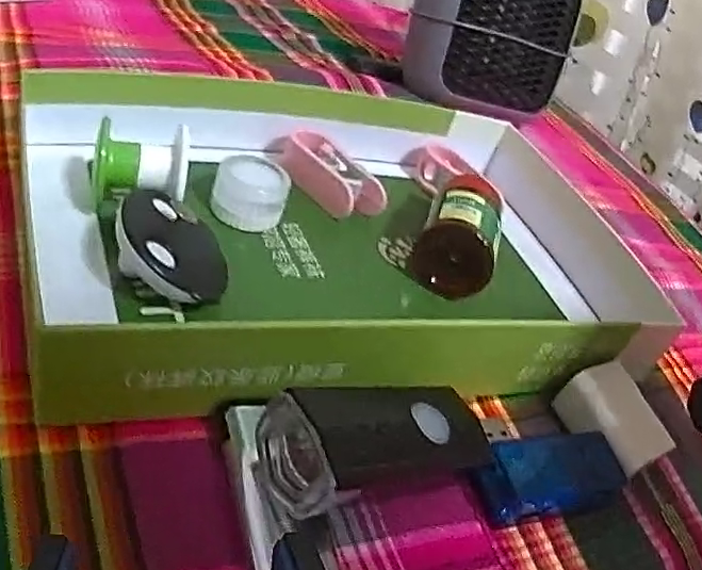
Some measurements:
Q1. Which has the lower depth value, the point at (361,12) or the point at (260,363)?
A1. the point at (260,363)

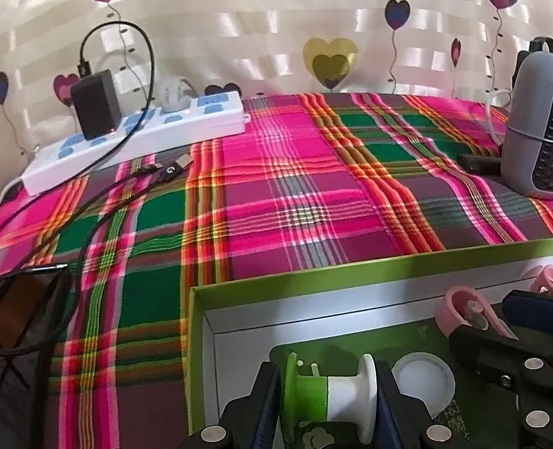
Q2. Which has the lower depth value, the point at (230,171) or the point at (234,300)?
A2. the point at (234,300)

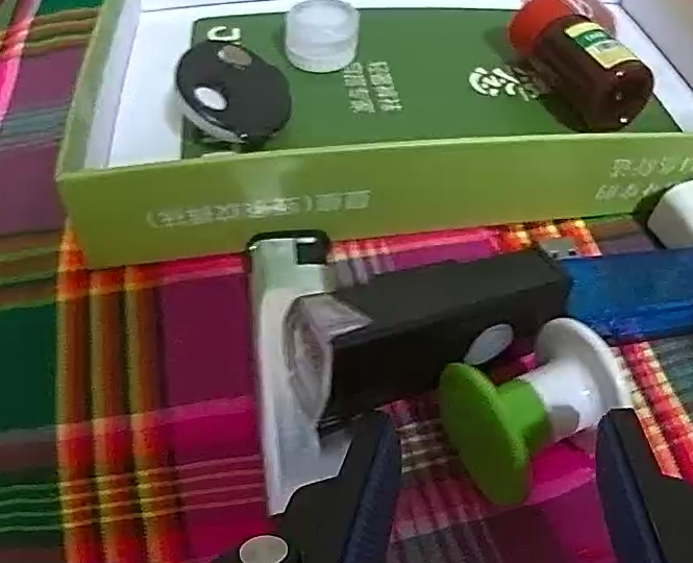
Q3. Which has the lower depth value, the point at (675,505) or the point at (302,189)?
A3. the point at (675,505)

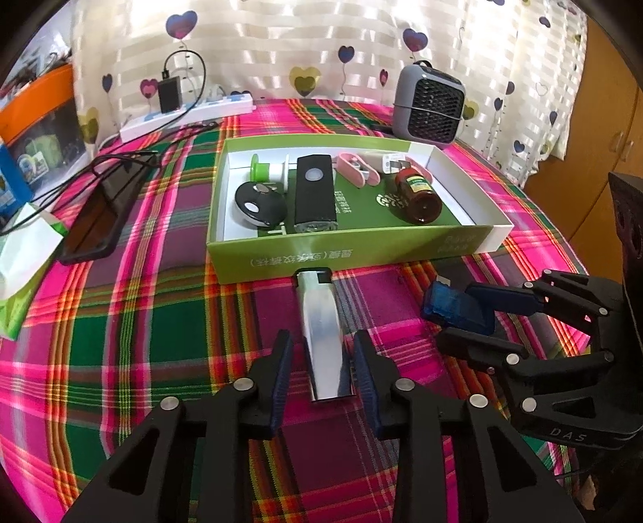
Q4. Which has the lower depth value, the point at (164,186) or the point at (316,71)?
A4. the point at (164,186)

